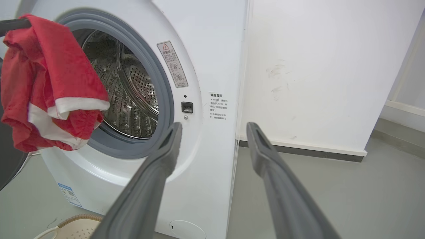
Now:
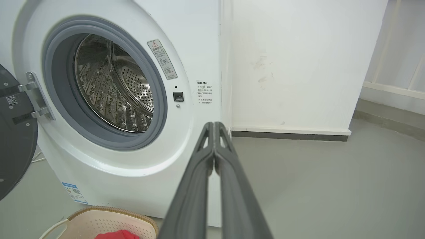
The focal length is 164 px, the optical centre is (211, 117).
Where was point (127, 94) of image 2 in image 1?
[133, 94]
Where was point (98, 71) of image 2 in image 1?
[105, 68]
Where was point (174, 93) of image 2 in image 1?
[182, 102]
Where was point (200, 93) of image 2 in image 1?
[212, 106]
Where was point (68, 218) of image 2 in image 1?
[58, 225]
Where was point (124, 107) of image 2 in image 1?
[129, 107]
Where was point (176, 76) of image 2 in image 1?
[186, 84]
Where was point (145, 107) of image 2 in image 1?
[151, 109]
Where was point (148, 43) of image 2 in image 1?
[158, 45]
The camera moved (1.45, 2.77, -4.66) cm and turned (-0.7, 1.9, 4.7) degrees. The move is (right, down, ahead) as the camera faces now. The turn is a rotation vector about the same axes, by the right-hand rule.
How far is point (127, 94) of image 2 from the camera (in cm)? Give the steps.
Match in image 1: (133, 94)
Lens distortion: small
Corrected for the turn = (133, 94) rotated by (0.7, -1.9, -4.7) degrees = (124, 98)
Shift in y = 98 − 94 = 4 px, too small to triangulate
Depth ≈ 74.9 cm
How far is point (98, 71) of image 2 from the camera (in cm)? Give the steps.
Match in image 1: (105, 68)
Lens distortion: small
Corrected for the turn = (105, 68) rotated by (0.7, -1.9, -4.7) degrees = (93, 74)
Shift in x = 93 − 98 = -5 px, too small to triangulate
Depth ≈ 70.1 cm
